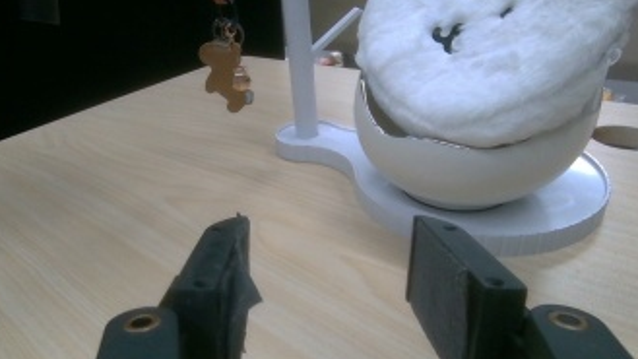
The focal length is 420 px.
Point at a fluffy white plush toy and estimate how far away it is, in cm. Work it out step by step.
Position in the image: (485, 61)
Opposite edges: (361, 67), (606, 67)
Size in pixels = 606 - 361 = 245 px
True size ≈ 12.0 cm
Distance = focal length × true size / size in pixels = 420 × 12.0 / 245 = 20.6 cm
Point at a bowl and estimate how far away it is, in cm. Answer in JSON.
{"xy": [456, 177], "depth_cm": 22.0}
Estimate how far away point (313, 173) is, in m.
0.346
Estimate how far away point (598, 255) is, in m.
0.234
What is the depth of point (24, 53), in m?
0.655
